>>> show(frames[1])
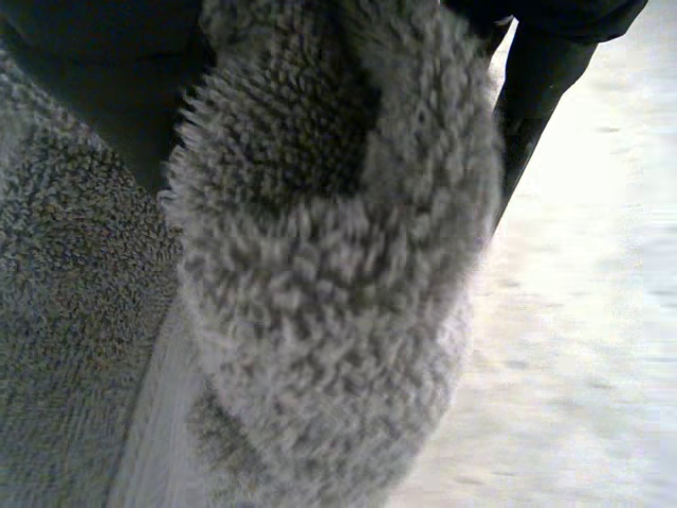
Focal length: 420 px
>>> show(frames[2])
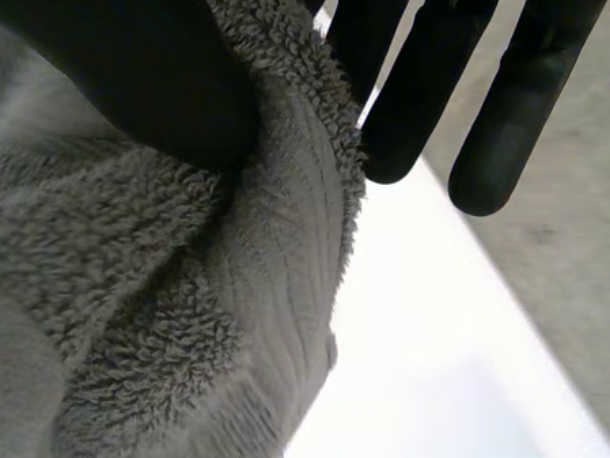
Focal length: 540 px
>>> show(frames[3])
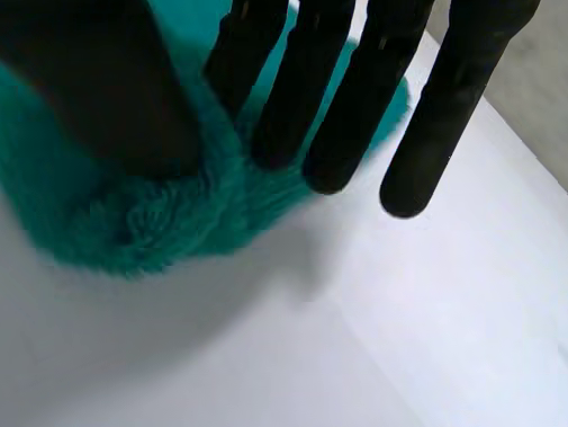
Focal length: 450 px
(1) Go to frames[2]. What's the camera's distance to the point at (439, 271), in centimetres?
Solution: 55.1
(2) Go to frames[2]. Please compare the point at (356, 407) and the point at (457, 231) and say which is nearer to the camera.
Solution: point at (356, 407)
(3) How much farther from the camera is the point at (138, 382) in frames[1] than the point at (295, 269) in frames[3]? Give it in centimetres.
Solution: 30.4
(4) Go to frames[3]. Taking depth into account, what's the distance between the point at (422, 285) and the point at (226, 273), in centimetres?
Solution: 11.2
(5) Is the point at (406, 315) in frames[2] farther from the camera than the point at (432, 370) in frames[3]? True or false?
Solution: True.
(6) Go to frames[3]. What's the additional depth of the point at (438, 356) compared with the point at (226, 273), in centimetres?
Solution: 4.5
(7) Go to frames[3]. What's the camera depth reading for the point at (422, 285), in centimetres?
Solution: 22.0
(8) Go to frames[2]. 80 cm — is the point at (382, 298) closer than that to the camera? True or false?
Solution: True.
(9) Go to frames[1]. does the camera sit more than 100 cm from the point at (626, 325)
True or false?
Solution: False.
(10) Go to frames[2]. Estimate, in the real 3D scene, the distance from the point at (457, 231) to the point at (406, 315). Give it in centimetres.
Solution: 22.7
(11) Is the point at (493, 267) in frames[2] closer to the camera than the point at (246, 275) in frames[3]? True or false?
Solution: False.
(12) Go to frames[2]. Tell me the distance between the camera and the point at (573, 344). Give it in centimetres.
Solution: 63.2
